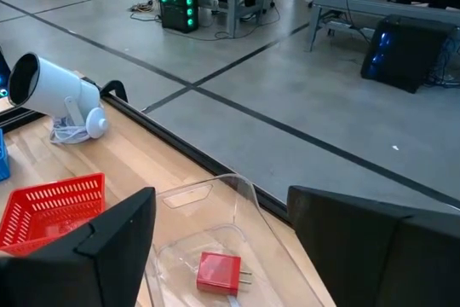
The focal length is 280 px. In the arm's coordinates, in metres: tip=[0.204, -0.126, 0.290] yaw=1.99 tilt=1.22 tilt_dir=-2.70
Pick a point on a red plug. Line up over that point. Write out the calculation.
Red plug: at (218, 276)
Where the gripper would land: below the picture
Offset right in the picture ~ -0.001 m
Offset up in the picture ~ 0.100 m
Picture right, in the arm's axes = (cos(yaw), sin(yaw)) = (cos(1.99), sin(1.99)) = (-0.407, 0.913)
Picture up, in the arm's axes = (-sin(yaw), cos(yaw)) = (-0.913, -0.407)
Move = offset right * picture right + offset up * picture up = -0.001 * (-0.407, 0.913) + 0.100 * (-0.913, -0.407) = (-0.091, -0.042) m
Goal = tip + move = (0.204, -0.126) + (-0.091, -0.042) = (0.113, -0.168) m
Distance to move = sqrt((-0.091)**2 + (-0.042)**2) = 0.100 m
Lined up before the move (within 0.02 m)? 0.100 >= 0.02, so no
